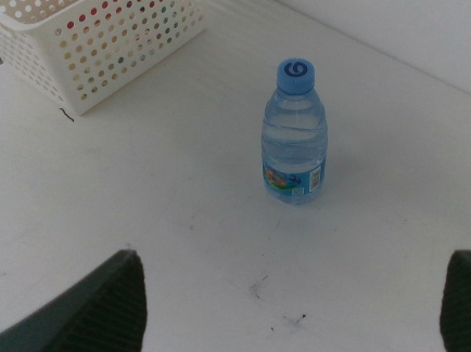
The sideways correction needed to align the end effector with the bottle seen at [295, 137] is 0.7 inches right.
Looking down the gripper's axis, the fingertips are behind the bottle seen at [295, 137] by 12.6 inches.
